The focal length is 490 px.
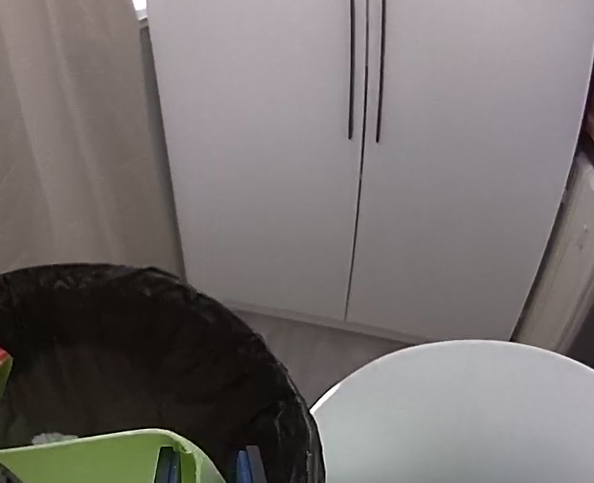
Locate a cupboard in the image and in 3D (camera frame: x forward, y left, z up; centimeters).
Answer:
[358,92], at (105.1, -14.4, 33.2)

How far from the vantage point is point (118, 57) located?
0.97 metres

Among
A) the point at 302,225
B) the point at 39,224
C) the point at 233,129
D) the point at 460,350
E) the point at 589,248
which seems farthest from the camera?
the point at 302,225

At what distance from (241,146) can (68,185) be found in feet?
1.53

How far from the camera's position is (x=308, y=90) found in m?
1.07

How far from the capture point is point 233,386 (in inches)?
8.70

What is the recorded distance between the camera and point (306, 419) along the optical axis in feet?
0.54

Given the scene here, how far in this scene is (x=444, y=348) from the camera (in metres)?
0.37

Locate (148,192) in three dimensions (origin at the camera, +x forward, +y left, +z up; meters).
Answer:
(1.218, 0.374, 0.133)

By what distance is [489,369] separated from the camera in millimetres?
362

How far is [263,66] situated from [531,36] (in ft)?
1.95

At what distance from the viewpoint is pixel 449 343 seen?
36.7 centimetres

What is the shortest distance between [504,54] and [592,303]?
0.55m

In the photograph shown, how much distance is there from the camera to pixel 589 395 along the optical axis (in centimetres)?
33.7

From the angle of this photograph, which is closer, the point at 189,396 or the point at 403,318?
the point at 189,396

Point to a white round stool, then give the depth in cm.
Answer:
(517, 442), 35.5 cm

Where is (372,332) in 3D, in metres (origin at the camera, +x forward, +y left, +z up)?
(1.435, -0.227, -0.263)

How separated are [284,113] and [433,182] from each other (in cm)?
37.6

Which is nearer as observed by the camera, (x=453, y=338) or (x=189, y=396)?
(x=189, y=396)
